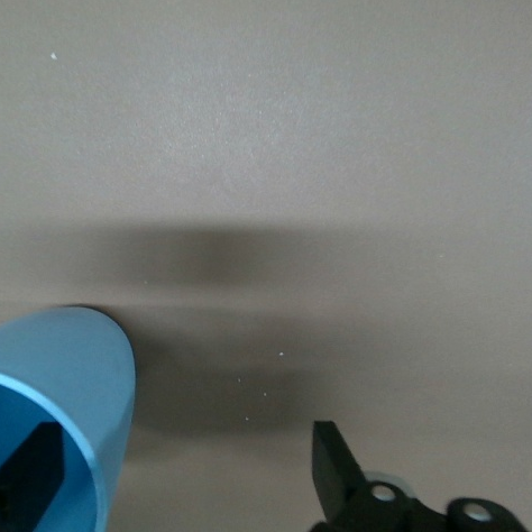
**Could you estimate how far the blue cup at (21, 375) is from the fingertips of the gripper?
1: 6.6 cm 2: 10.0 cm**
1

